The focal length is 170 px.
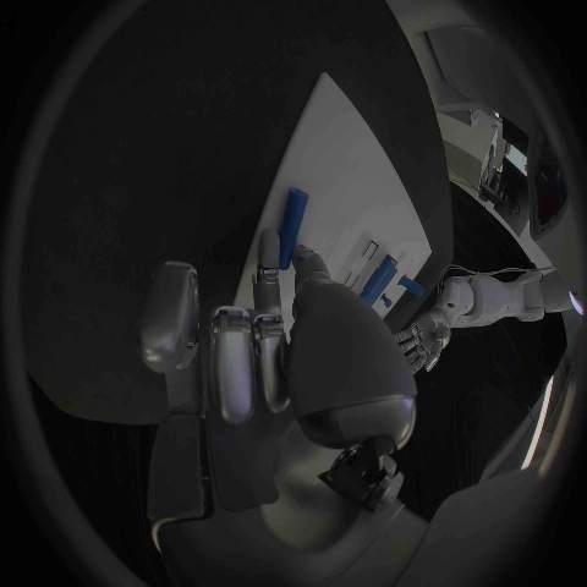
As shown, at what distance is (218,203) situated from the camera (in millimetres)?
101

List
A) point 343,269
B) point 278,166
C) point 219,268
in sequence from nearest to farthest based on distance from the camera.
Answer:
point 278,166
point 219,268
point 343,269

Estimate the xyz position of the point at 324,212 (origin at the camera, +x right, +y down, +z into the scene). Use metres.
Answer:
(0.031, -0.056, 0.135)

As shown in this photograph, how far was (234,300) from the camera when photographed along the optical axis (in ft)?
0.500

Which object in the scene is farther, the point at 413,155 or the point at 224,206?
the point at 413,155

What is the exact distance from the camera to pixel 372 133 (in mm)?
107

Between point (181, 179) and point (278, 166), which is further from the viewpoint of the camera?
point (278, 166)

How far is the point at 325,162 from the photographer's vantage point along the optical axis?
0.109m

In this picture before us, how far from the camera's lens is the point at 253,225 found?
0.120 m

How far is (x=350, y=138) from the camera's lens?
0.342ft

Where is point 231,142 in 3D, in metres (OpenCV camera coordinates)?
(-0.036, -0.076, 0.083)

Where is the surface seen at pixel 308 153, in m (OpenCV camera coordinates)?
(0.014, -0.080, 0.101)

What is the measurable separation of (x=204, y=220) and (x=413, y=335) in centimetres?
44.4

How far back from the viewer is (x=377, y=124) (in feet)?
0.337

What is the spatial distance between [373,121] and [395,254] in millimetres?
172

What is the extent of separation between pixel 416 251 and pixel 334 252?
0.217m

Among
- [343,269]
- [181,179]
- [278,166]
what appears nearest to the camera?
[181,179]

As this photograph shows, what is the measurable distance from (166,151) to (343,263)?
18.4cm

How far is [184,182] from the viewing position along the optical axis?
3.31 inches

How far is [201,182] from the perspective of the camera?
89mm

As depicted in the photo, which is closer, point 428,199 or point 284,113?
point 284,113

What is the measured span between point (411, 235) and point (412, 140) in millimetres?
130
